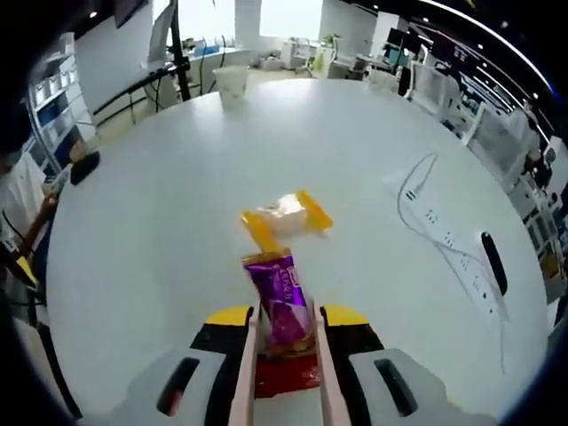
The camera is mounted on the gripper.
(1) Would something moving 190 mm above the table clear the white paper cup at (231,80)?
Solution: yes
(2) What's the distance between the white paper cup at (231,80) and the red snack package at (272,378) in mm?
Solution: 454 mm
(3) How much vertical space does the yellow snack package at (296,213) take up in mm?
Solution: 24 mm
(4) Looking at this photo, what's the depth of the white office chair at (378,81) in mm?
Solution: 502 mm
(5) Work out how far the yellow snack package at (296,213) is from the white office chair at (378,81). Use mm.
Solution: 700 mm
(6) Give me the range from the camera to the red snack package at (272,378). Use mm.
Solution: 100 mm
